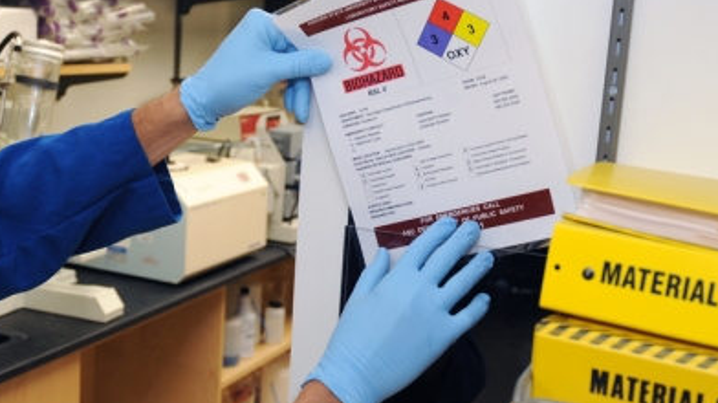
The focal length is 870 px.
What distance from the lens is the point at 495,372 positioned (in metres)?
0.98

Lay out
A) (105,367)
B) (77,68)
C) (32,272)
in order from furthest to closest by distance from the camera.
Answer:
(105,367)
(77,68)
(32,272)

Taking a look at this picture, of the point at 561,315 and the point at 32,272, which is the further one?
the point at 32,272

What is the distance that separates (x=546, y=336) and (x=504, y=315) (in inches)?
9.7

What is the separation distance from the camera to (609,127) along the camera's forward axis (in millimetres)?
905

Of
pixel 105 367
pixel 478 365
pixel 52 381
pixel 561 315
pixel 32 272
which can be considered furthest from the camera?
pixel 105 367

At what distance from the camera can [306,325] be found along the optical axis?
110 centimetres

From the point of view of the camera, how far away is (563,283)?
2.38 ft

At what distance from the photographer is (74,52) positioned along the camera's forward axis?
2489 millimetres

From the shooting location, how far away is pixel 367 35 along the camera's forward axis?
95cm

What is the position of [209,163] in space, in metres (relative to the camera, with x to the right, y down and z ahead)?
(-0.46, -0.12, 2.69)

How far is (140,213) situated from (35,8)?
58.0 inches

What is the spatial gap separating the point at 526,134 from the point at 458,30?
0.13 metres

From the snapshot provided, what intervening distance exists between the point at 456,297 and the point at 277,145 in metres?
2.12

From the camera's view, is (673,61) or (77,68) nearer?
(673,61)

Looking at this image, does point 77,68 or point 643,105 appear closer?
point 643,105

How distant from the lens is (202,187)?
2513 mm

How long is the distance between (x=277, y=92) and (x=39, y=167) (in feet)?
9.15

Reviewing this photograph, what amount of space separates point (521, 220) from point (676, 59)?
0.74 ft

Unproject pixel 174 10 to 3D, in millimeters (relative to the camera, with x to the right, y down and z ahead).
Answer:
(-728, -757, 3468)

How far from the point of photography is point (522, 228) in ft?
3.04

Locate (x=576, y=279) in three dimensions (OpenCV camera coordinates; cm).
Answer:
(18, 6, 72)

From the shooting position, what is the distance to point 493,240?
37.4 inches
